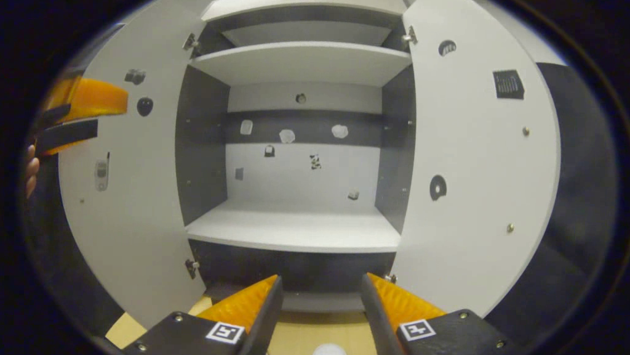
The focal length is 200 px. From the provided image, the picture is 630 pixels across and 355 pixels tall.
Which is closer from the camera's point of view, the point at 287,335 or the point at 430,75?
the point at 430,75

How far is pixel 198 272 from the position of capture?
14.24 inches

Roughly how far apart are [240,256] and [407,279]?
1.388 feet

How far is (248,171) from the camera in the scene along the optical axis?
610 millimetres

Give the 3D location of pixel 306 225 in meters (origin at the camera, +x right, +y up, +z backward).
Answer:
(-0.021, -0.129, -0.451)

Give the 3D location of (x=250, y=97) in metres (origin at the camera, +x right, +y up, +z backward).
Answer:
(-0.205, 0.291, -0.559)

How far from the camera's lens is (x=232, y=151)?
59.6 centimetres

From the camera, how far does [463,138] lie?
192mm

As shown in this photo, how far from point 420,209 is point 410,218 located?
0.039m

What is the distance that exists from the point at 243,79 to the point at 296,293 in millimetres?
690

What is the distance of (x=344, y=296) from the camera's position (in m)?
0.398

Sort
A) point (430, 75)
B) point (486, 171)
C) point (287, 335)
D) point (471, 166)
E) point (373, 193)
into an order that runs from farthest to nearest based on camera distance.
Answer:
1. point (373, 193)
2. point (287, 335)
3. point (430, 75)
4. point (471, 166)
5. point (486, 171)

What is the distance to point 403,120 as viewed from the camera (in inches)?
15.84

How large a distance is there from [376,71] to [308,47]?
196 mm

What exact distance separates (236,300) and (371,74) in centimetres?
56.8

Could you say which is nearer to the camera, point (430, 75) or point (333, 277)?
point (430, 75)

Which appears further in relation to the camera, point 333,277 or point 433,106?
point 333,277

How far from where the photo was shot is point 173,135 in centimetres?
30.8

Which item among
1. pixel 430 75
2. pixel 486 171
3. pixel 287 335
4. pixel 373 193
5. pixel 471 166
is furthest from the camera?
pixel 373 193

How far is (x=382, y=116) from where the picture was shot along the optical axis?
561 millimetres

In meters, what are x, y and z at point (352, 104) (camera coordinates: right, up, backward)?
(0.111, 0.255, -0.561)

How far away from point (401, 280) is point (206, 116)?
2.076 feet

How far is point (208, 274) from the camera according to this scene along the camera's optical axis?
40.3 centimetres
